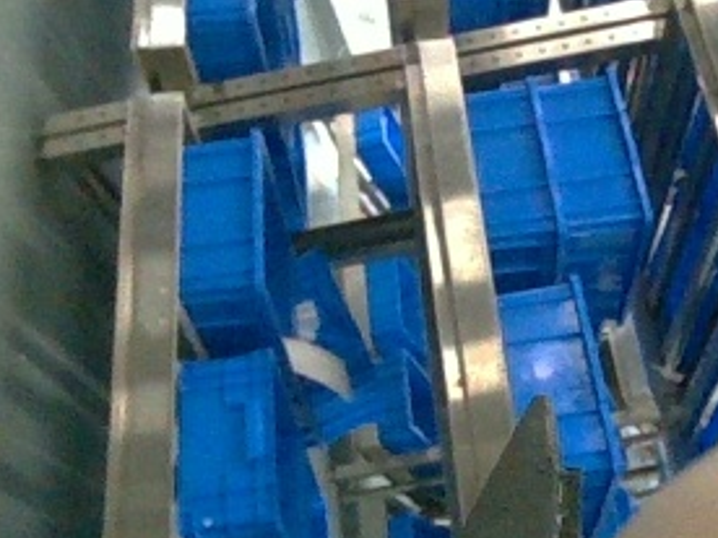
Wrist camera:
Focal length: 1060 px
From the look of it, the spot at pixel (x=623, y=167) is 1.88 metres from the camera.
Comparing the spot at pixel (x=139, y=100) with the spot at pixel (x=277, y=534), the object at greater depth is the spot at pixel (x=139, y=100).
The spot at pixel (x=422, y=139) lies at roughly 1.91 metres from the camera.
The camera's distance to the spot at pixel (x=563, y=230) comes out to 1.84 metres.
